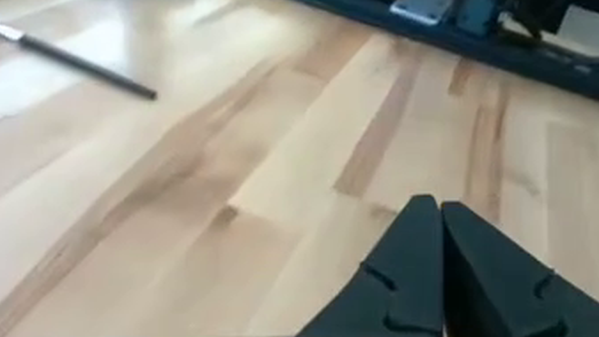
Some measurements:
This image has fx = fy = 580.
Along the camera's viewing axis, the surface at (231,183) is 32.6 centimeters out.
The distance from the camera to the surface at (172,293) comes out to 25.8 centimeters.
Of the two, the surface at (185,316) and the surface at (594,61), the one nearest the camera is the surface at (185,316).
